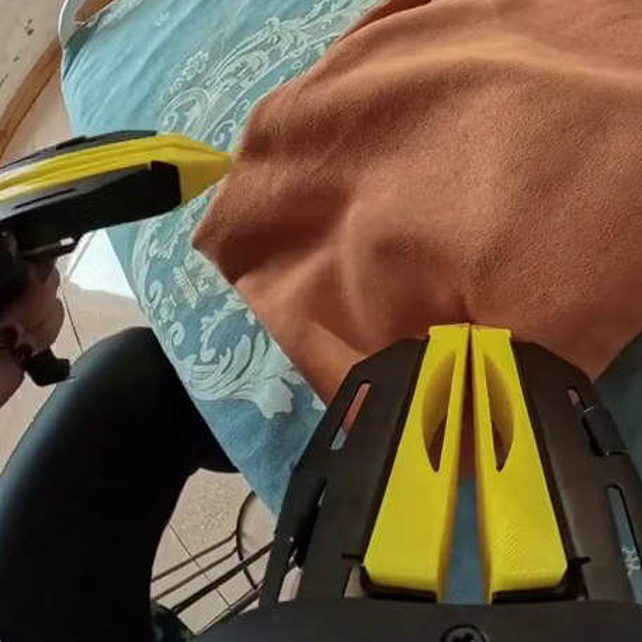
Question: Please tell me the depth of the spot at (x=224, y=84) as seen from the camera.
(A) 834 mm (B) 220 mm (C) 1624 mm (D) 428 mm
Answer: D

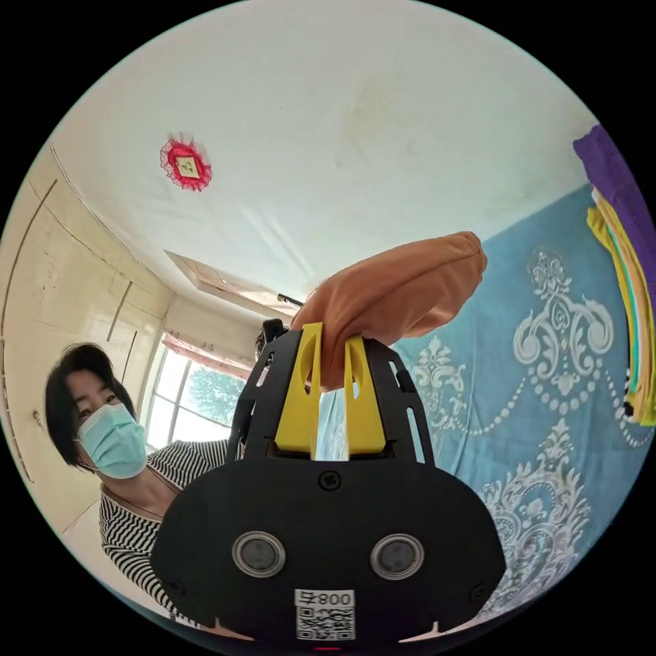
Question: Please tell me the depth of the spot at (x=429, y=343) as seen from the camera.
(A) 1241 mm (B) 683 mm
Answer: B

